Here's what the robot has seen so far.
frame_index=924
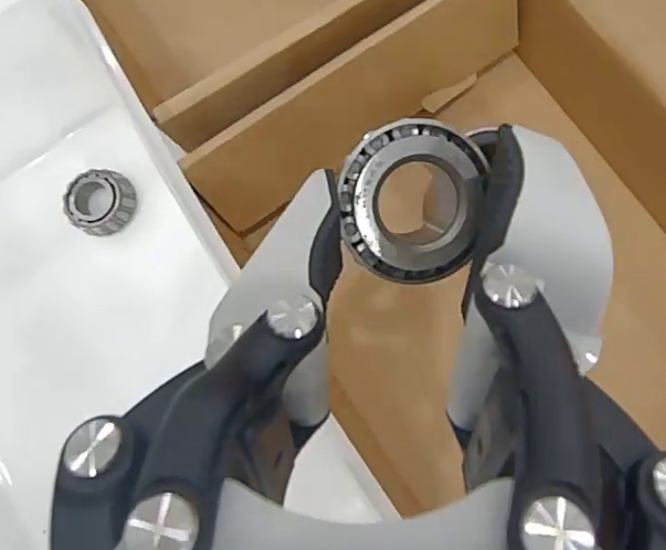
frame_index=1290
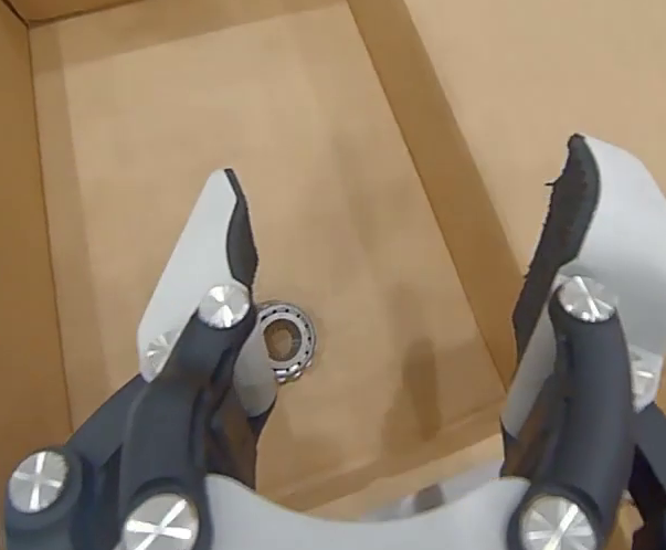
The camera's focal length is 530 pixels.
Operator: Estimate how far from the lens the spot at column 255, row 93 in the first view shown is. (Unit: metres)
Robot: 0.262
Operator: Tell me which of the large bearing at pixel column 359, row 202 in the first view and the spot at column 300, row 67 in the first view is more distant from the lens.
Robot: spot at column 300, row 67 in the first view
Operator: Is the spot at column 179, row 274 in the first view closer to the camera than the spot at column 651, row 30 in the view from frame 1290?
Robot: No
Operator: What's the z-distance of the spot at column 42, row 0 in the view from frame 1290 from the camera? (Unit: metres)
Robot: 0.304
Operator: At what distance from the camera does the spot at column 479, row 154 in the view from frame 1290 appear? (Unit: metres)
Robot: 0.223
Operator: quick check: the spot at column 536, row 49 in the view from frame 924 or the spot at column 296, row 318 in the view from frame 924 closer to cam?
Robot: spot at column 296, row 318 in the view from frame 924
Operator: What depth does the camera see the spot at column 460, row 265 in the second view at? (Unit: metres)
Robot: 0.272
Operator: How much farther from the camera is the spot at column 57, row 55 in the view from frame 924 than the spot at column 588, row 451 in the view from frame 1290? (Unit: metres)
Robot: 0.195
